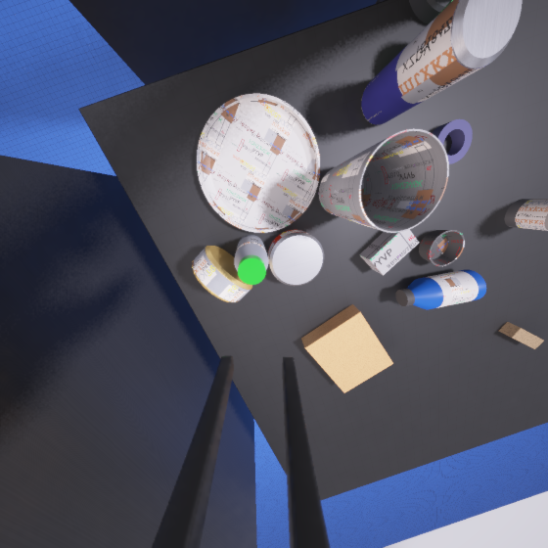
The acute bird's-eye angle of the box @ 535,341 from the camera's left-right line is 26°.
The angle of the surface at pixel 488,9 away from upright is 90°.
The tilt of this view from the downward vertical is 22°.
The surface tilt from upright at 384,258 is 90°.
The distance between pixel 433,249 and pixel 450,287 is 7 centimetres.
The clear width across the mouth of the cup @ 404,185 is 8 centimetres.
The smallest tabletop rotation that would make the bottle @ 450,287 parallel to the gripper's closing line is 10°.
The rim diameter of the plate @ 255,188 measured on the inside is 16 centimetres.
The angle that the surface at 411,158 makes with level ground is 87°.
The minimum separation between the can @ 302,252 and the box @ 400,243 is 7 centimetres.
